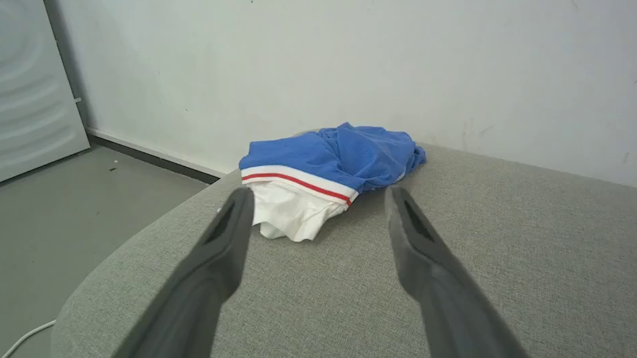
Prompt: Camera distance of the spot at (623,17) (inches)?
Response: Maybe 17.5 in.

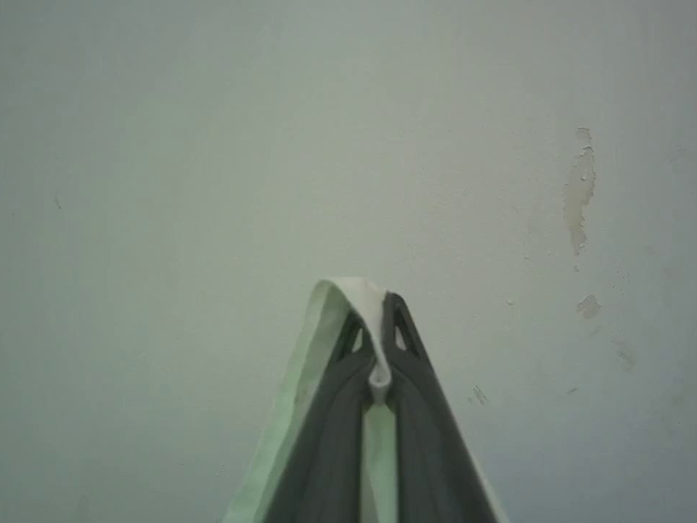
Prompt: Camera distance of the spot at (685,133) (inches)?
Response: Maybe 9.1 in.

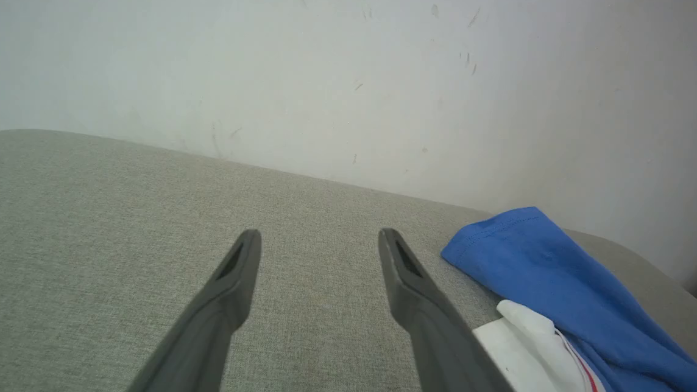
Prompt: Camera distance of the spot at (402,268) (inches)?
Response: Maybe 3.4 in.

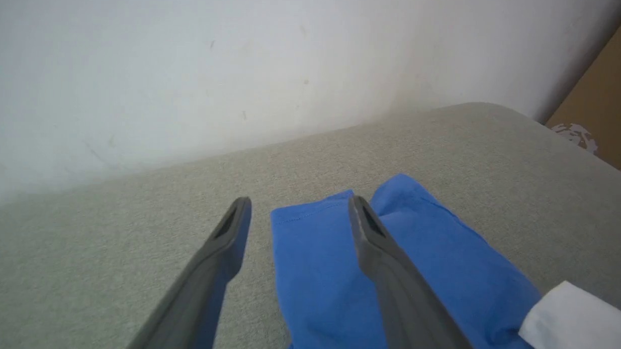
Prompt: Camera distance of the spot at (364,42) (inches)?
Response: Maybe 17.6 in.

